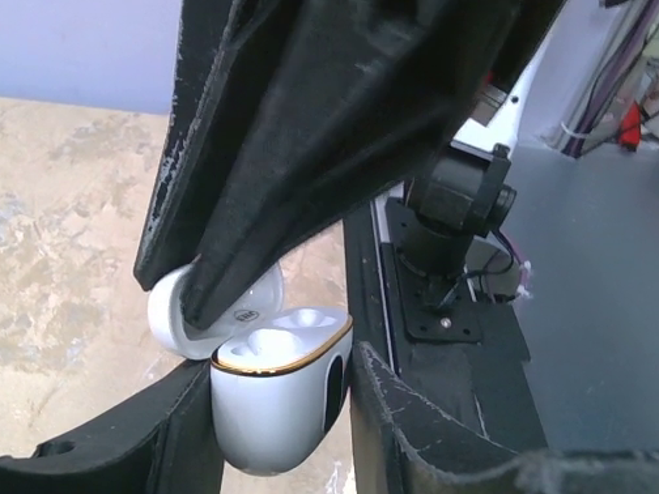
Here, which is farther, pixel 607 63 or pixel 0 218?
pixel 607 63

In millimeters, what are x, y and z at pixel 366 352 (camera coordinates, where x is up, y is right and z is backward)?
(-26, 9, -125)

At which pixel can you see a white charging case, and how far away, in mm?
(277, 395), 104 mm

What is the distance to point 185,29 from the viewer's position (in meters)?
0.097

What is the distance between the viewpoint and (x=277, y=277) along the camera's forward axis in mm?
146

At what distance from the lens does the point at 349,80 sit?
86 millimetres

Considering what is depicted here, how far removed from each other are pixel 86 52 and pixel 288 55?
67.3 cm

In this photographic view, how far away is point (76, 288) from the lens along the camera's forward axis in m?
0.443

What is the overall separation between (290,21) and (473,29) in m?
0.035

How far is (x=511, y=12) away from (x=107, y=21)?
657 millimetres

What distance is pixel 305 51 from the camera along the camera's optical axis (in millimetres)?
88

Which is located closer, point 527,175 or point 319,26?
point 319,26

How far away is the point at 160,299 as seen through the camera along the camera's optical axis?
4.37 inches

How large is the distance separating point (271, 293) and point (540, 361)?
15.20 inches

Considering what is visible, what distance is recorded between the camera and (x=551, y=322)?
0.495 meters

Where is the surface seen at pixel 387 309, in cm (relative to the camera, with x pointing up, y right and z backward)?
(-5.9, 5.5, -48.3)

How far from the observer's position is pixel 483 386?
0.425m
